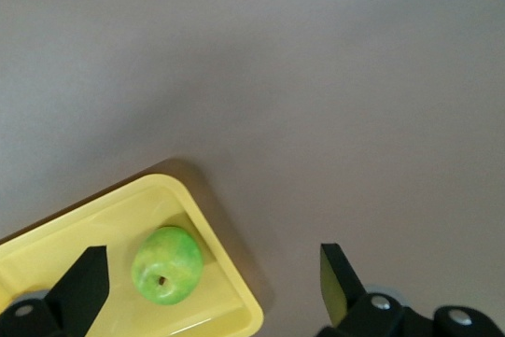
- Determine whether the apple is narrower than 14 cm.
- yes
- Give me the direct distance from the apple at column 166, row 266 to the tray at column 49, row 247. Use a full sentence.
- From the apple to the tray it is 17.7 cm.
- I want to know how far the tray is from the camera. Use a full sentence.
- From the viewpoint of this photo, the tray is 45.9 cm away.
